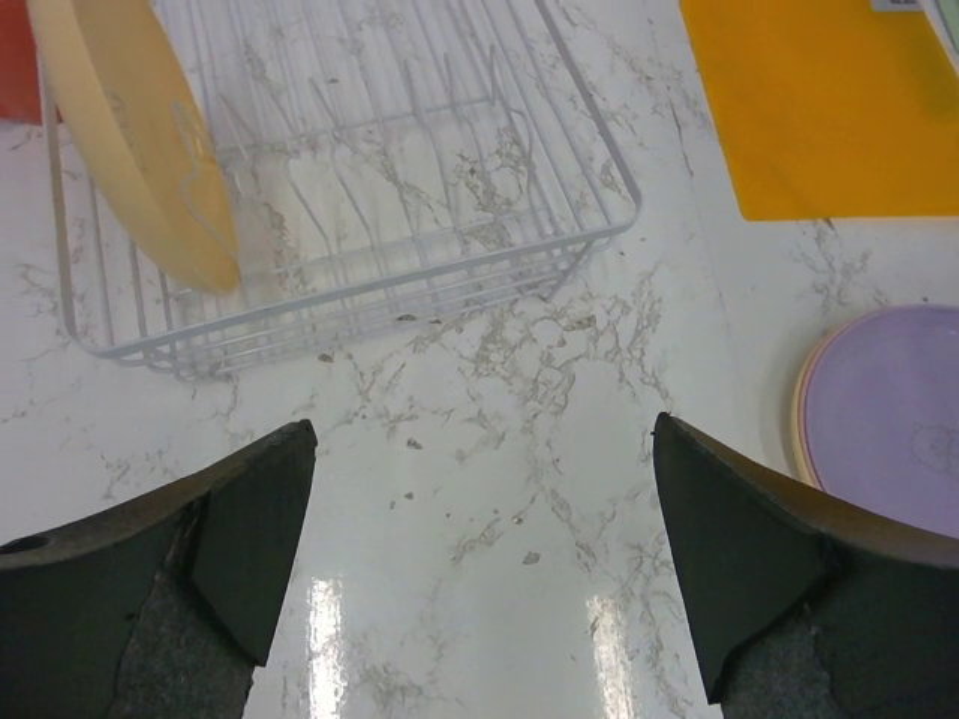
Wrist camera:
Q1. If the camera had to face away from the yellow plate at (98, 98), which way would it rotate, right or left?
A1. right

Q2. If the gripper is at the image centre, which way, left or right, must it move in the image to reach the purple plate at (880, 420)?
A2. right

